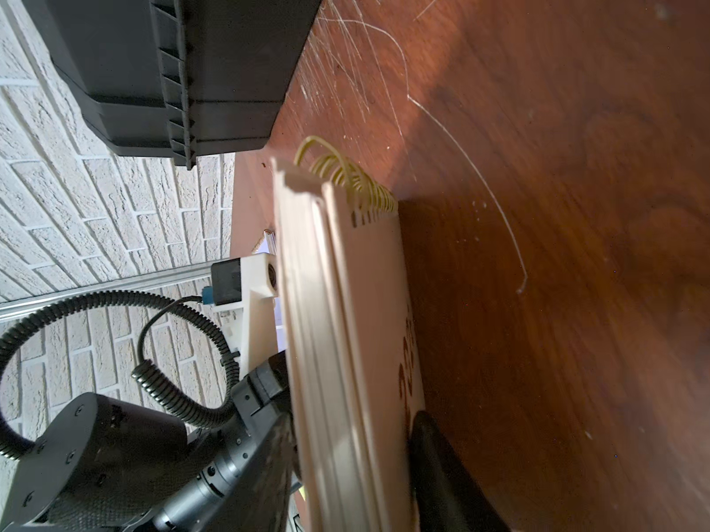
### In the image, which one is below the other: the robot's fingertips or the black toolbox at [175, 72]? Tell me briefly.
The robot's fingertips appear below the black toolbox at [175, 72] in the image.

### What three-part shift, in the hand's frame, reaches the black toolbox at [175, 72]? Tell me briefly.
It needs 5.3in left, 4.2in up and 7.6in forward.

